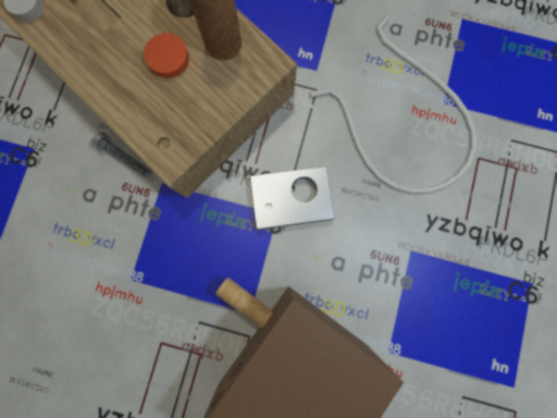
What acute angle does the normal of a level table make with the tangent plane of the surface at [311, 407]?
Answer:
90°
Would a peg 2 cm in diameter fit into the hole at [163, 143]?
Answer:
no
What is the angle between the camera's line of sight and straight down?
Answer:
7°
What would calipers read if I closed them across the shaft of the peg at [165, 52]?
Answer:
3 cm
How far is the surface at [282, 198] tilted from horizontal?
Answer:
0°
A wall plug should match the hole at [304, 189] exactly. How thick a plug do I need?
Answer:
2 cm
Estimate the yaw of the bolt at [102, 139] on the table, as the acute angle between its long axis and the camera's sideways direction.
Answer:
34°
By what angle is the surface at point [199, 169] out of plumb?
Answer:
0°
